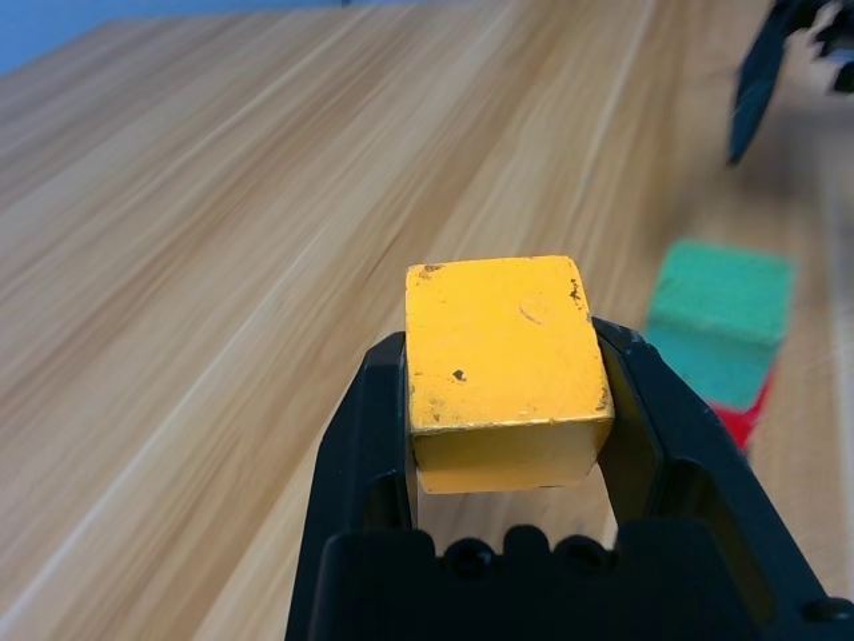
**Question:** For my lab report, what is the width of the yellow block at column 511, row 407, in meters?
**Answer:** 0.040 meters

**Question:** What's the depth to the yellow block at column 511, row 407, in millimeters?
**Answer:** 103 millimeters

